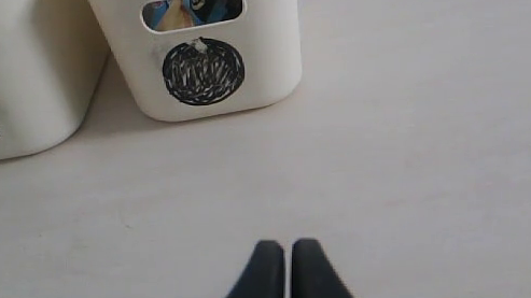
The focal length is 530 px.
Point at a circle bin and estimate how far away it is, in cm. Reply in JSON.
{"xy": [255, 46], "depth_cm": 44.1}
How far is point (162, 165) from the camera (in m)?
0.438
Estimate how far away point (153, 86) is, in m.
0.453
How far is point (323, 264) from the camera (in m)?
0.102
